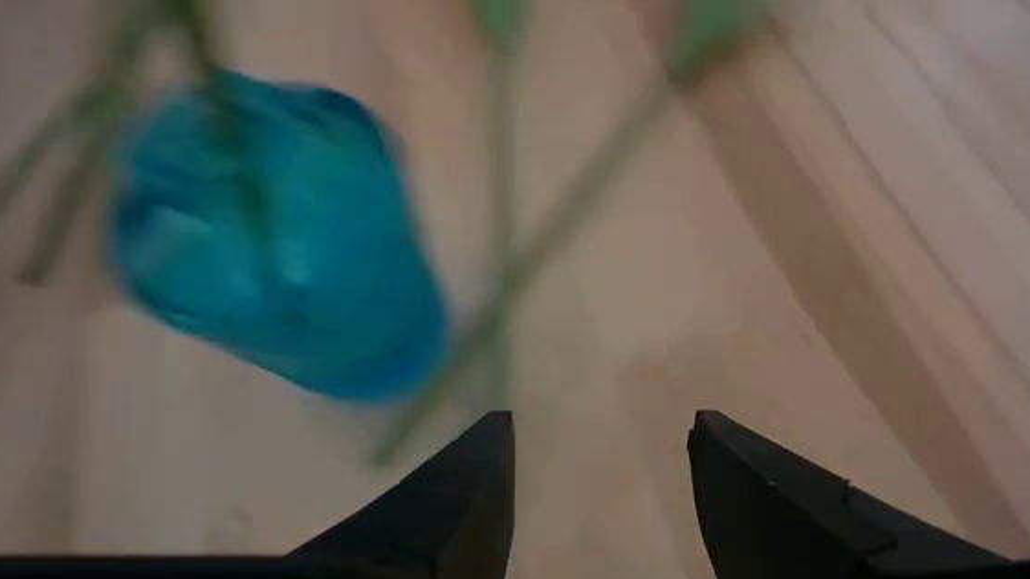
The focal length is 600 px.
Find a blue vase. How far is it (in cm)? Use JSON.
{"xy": [316, 299], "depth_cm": 13.4}
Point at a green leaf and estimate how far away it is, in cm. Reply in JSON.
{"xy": [712, 37], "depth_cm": 23.5}
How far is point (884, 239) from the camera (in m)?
0.20
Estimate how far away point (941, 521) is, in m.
0.17
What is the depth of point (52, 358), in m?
0.22
